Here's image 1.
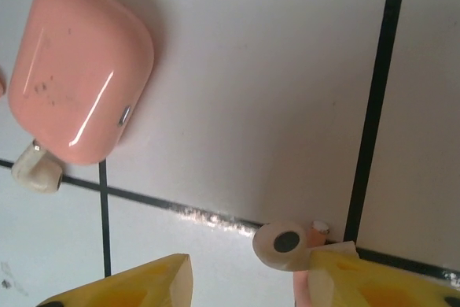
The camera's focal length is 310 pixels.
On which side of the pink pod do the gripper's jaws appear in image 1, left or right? left
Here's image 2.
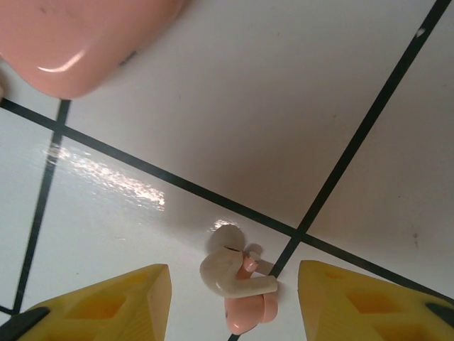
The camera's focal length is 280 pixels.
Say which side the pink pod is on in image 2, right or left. left
